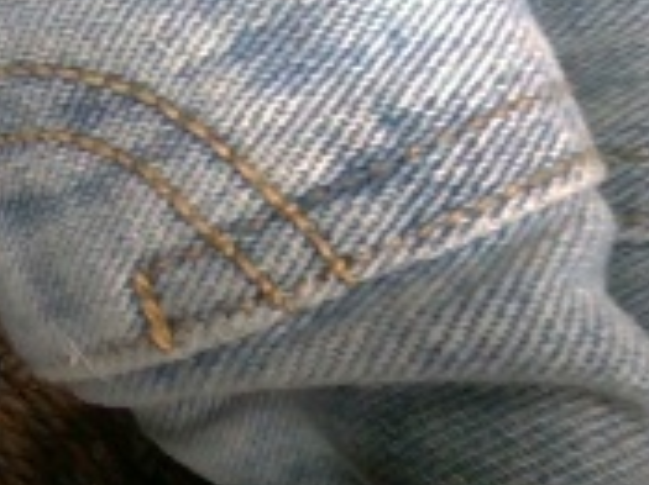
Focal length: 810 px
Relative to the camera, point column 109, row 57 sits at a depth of 0.065 m.
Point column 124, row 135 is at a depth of 0.066 m.
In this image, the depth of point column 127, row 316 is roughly 0.070 m.
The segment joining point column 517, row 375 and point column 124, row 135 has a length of 0.038 m.
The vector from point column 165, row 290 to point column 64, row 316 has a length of 0.012 m.
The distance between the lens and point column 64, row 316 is 0.074 m.
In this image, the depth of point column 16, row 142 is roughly 0.070 m.
